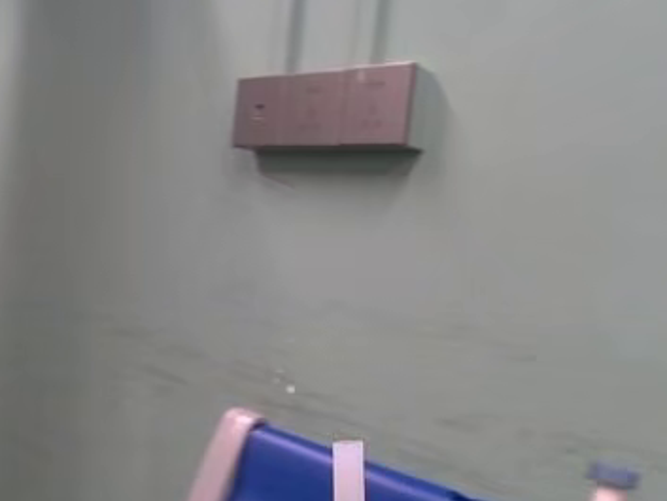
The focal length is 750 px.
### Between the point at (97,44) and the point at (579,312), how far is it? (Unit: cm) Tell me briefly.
The distance of the point at (579,312) from the point at (97,44) is about 88.6 cm.

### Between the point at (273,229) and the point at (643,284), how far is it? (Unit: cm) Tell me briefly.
The distance of the point at (643,284) from the point at (273,229) is about 44.6 cm.

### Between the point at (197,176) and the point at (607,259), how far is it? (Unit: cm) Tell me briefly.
The distance of the point at (607,259) from the point at (197,176) is about 56.8 cm.

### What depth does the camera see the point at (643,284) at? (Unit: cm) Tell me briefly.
In camera coordinates, the point at (643,284) has a depth of 65.4 cm.

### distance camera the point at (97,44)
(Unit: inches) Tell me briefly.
Looking through the camera, the point at (97,44) is about 47.3 in away.

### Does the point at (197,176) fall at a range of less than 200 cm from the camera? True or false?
True

